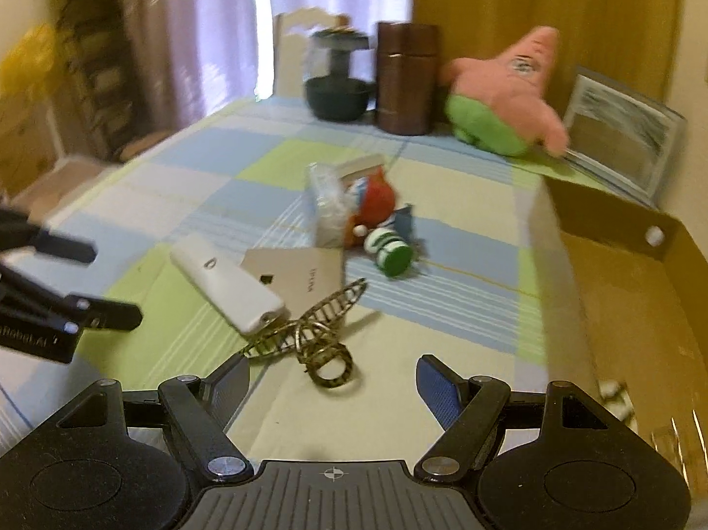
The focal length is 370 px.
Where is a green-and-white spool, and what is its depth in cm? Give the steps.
Pixel: (384, 243)
Edges: (370, 233), (406, 269)
Size in pixels = sqrt((406 - 370)^2 + (269 - 233)^2) = 51 px
Physical size ≈ 4.4 cm
Depth = focal length * physical size / size in pixels = 370 * 4.4 / 51 = 31.9 cm
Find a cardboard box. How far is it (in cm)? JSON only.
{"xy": [633, 300], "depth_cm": 27.8}
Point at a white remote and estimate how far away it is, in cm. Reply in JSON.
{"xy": [245, 302], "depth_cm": 26.2}
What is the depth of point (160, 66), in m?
1.627
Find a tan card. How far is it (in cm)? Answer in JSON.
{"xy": [302, 276], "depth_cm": 29.9}
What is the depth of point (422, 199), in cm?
41.1
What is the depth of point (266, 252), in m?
0.324
